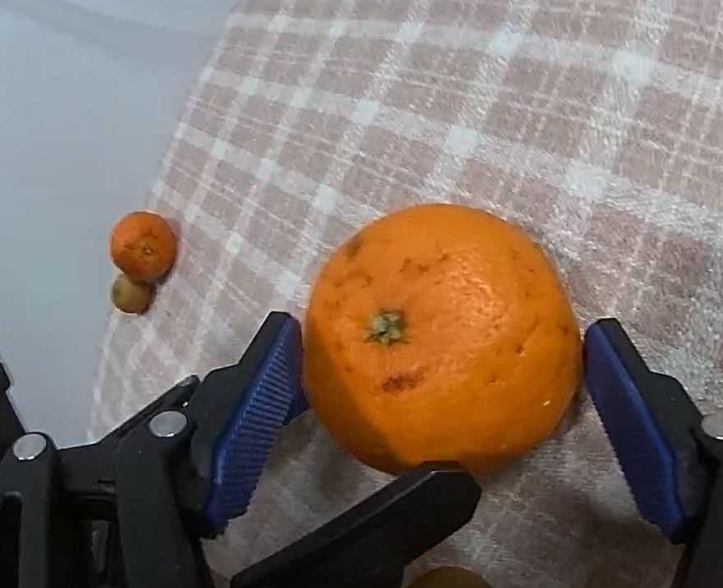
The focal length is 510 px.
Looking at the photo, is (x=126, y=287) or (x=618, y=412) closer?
(x=618, y=412)

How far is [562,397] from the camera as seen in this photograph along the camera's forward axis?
11.1cm

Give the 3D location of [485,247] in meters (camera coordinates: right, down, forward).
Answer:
(0.028, -0.010, 0.111)

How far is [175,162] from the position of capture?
29.6 cm

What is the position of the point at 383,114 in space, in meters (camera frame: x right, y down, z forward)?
(0.008, -0.069, 0.189)

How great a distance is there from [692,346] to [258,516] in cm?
18.0

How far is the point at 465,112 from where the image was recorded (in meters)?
0.165

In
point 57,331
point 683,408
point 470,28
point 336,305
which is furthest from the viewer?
point 57,331

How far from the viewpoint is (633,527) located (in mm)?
115

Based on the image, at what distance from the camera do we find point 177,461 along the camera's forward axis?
7.8cm

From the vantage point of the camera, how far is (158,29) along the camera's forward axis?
0.902 feet

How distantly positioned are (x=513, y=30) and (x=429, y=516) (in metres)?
0.155

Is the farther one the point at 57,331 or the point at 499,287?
the point at 57,331

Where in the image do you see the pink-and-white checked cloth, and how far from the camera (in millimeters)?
(682, 134), 116 millimeters

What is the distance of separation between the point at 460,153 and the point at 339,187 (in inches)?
2.17

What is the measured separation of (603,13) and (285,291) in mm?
161

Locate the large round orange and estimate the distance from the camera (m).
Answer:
(442, 337), 0.105 m

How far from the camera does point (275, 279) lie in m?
0.217

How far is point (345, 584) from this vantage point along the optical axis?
89mm
